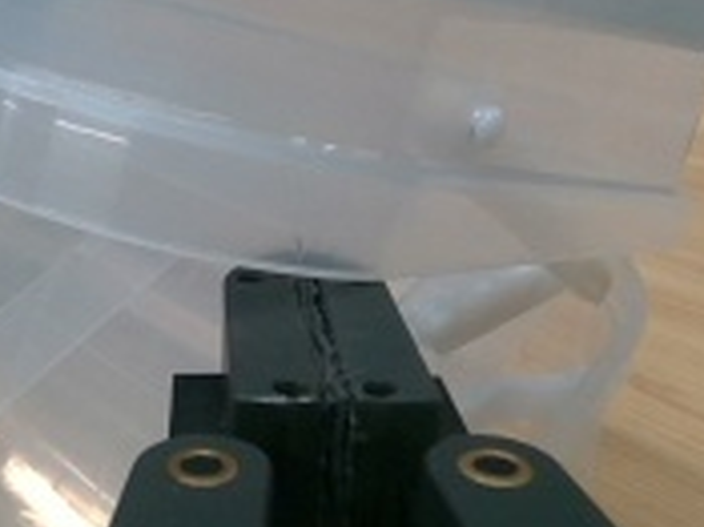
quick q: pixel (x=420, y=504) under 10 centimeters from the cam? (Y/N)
Y

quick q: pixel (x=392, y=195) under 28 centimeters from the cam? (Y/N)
Y

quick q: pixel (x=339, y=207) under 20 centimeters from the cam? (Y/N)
Y

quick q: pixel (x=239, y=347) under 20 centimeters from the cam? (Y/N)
Y

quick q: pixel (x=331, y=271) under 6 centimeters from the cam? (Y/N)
N

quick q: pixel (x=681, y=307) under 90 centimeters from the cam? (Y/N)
Y

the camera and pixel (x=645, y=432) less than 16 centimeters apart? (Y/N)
N

